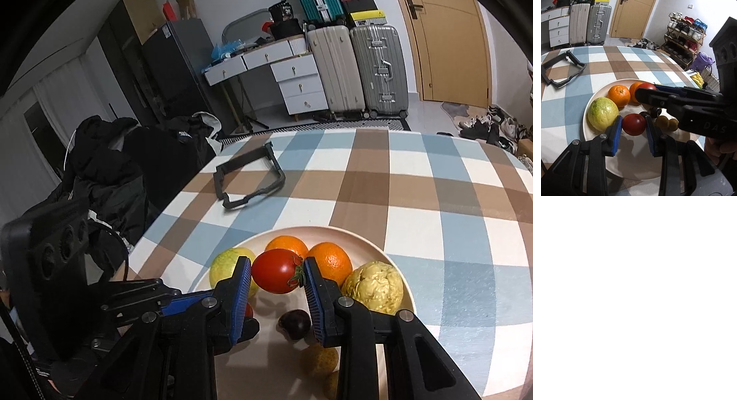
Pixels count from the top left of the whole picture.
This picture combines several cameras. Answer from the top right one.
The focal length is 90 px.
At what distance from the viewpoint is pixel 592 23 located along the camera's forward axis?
91.7cm

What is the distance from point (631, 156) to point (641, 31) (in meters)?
2.574

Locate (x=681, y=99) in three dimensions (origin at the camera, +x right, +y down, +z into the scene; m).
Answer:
(0.038, 0.002, 0.077)

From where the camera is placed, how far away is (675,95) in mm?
91

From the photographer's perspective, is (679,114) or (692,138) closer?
(679,114)

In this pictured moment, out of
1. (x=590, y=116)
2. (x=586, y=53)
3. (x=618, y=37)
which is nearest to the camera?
(x=590, y=116)

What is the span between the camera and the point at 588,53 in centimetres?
27.0

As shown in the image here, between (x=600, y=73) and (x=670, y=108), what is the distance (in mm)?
205

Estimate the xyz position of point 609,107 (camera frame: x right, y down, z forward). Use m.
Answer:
(-0.039, 0.013, 0.119)

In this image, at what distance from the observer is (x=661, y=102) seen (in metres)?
0.096

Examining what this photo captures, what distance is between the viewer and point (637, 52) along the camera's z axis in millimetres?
384

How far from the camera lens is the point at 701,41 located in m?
1.024

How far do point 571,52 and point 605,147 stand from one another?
36.0 cm

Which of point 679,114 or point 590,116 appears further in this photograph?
point 590,116

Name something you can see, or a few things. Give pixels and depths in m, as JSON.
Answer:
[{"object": "shoe rack", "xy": [683, 38], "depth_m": 1.200}, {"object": "cream plate", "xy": [634, 156], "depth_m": 0.127}, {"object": "green-yellow guava", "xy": [602, 114], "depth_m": 0.110}, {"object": "red tomato", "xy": [634, 124], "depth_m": 0.106}]

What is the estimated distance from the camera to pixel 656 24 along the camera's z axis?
1.701 meters

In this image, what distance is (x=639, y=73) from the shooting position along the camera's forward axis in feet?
0.913

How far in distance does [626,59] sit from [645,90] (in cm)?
24.3
